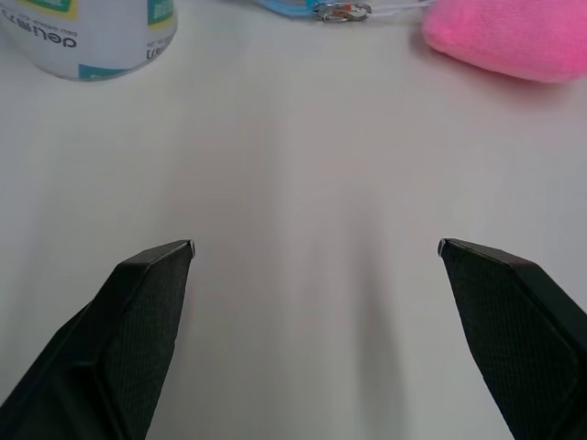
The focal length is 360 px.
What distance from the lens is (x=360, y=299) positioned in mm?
145

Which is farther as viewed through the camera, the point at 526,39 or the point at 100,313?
the point at 526,39

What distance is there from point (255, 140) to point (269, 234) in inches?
2.00

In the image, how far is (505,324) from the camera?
0.072m

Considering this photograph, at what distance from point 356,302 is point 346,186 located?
0.055 meters

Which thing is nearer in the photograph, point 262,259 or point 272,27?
point 262,259

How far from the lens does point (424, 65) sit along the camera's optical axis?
207mm

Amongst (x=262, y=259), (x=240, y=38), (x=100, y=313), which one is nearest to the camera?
(x=100, y=313)

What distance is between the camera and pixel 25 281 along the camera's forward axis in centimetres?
13.2

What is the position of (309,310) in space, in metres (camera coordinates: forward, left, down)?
(0.142, -0.008, 0.036)

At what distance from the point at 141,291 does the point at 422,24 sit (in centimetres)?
23.0

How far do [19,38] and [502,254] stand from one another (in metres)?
0.210

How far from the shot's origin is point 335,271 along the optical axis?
0.150 metres

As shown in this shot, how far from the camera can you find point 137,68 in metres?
0.190

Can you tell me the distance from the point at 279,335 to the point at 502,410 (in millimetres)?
79

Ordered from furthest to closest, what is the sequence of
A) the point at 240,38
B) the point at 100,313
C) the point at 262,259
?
1. the point at 240,38
2. the point at 262,259
3. the point at 100,313

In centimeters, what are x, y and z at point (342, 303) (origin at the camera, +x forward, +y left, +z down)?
(14.4, -2.1, 3.4)

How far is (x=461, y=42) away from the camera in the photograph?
0.633 ft

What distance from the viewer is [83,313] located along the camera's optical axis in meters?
0.062

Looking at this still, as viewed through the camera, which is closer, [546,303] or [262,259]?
[546,303]

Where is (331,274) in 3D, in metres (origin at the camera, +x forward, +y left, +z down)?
(0.149, -0.017, 0.023)

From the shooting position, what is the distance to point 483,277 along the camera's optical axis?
0.081m

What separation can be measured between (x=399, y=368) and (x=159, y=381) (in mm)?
91
